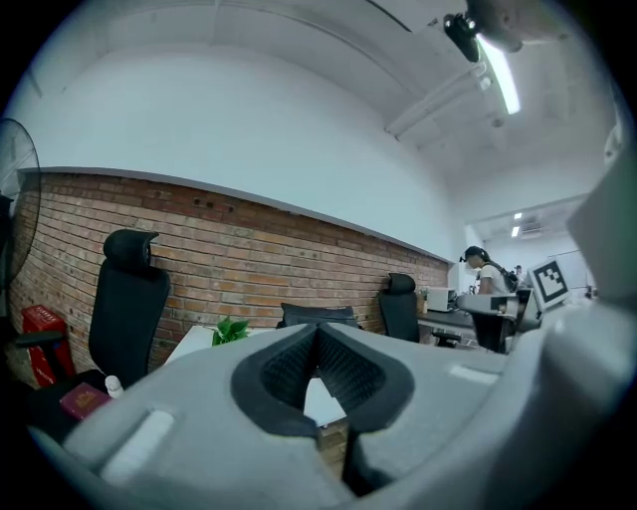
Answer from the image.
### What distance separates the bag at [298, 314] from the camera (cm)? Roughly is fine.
around 53 centimeters

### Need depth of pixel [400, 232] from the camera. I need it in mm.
around 1172 millimeters

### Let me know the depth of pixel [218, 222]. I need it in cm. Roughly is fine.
around 68 centimeters

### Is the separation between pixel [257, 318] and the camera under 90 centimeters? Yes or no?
yes

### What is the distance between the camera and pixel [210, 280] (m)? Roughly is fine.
around 0.64 meters

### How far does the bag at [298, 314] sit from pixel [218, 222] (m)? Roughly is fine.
around 0.60 meters

